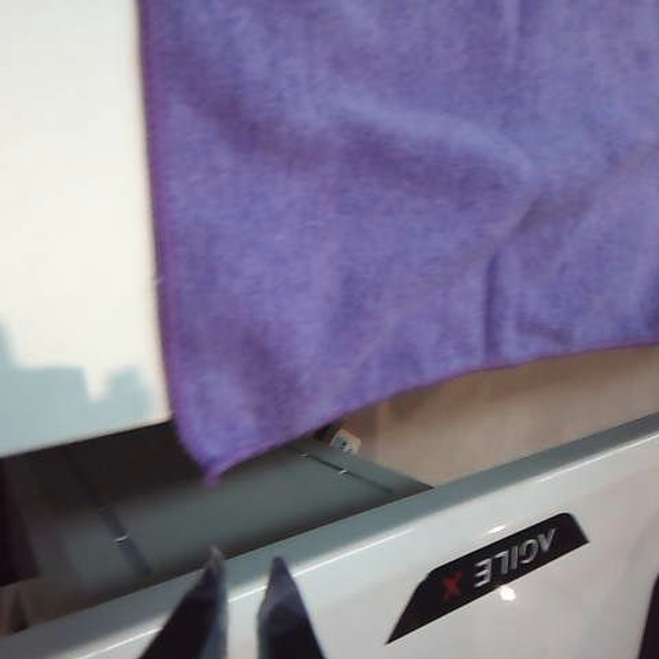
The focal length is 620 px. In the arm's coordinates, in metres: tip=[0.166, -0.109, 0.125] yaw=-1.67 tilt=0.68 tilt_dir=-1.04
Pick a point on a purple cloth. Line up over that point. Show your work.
Purple cloth: pixel (416, 192)
Spot straight below the gripper: (80, 420)
Error right in the image: about 0.115 m
Error up in the image: about 0.073 m
Image right, in the arm's axes = (cos(yaw), sin(yaw)) = (cos(-1.67), sin(-1.67)) = (-0.099, -0.995)
Image up, in the arm's axes = (-sin(yaw), cos(yaw)) = (0.995, -0.099)
Move = error right * image right + error up * image up = 0.115 * (-0.099, -0.995) + 0.073 * (0.995, -0.099) = (0.061, -0.122) m
New position = tip + move = (0.166, -0.109) + (0.061, -0.122) = (0.227, -0.231) m
Distance to move = sqrt(0.061^2 + (-0.122)^2) = 0.136 m
Lined up to begin with (within 0.02 m)? 0.136 >= 0.02, so no
